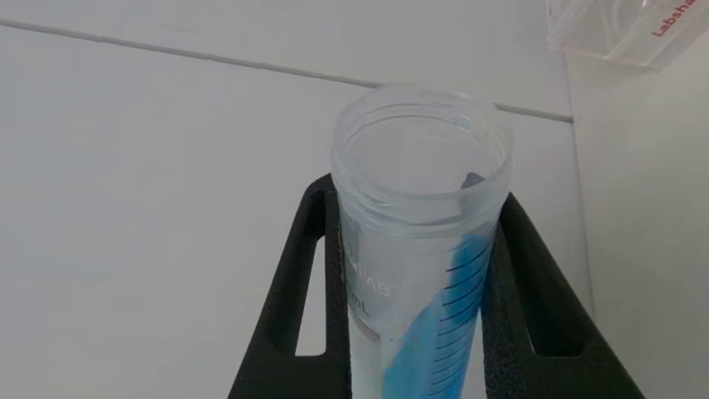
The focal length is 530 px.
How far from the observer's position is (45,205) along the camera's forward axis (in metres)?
0.302

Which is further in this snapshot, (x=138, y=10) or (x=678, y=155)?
(x=138, y=10)

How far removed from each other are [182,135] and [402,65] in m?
0.162

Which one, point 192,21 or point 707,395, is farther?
point 192,21

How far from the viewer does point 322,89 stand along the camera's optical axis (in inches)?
14.47

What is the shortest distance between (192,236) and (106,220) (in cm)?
4.9

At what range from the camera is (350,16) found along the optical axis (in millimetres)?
395

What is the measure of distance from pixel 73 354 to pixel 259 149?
15.6 centimetres

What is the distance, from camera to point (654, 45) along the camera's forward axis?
29.3 centimetres

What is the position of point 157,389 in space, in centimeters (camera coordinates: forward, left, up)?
(28.0, 10.4, -10.0)

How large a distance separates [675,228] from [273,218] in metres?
0.235

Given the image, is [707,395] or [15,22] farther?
[15,22]

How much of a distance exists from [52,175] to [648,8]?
33.9cm

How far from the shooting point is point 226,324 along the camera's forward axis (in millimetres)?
299

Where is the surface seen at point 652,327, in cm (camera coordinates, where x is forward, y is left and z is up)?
(31.2, -17.7, -7.6)

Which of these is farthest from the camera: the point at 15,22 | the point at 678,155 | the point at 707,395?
the point at 15,22

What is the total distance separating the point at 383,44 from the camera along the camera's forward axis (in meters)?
0.392

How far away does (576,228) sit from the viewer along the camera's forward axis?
371 mm

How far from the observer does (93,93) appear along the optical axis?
332 millimetres

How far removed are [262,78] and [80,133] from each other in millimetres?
118

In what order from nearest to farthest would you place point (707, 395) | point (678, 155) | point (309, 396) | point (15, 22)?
1. point (309, 396)
2. point (707, 395)
3. point (678, 155)
4. point (15, 22)

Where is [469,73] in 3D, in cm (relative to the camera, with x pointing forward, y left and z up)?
(39.9, -8.6, 9.4)

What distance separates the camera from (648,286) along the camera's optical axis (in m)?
0.318
